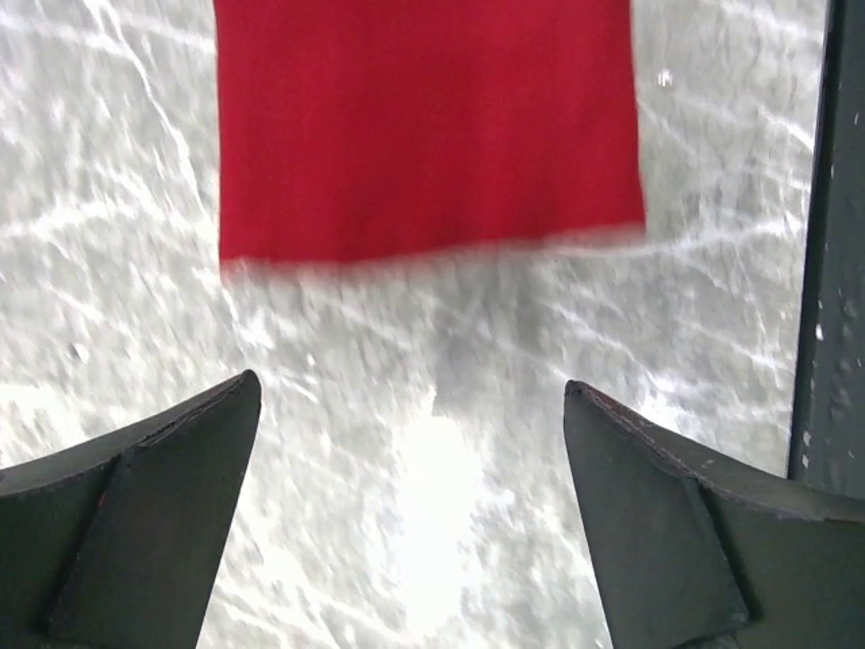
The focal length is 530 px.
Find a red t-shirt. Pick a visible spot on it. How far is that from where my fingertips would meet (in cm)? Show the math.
Where the fingertips would meet: pixel (409, 391), depth ~ 14.9 cm
Red t-shirt: pixel (395, 127), depth ~ 29.3 cm
Ahead = object depth - fingertip depth = 29.3 - 14.9 = 14.4 cm
Right of the fingertips ~ -1.4 cm
Down from the fingertips ~ -12.9 cm
Distance = sqrt(ahead**2 + right**2 + down**2) = sqrt(14.4**2 + (-1.4)**2 + (-12.9)**2) = 19.4 cm
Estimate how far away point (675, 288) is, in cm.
27.1
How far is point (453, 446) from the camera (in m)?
0.291
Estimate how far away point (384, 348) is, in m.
0.300
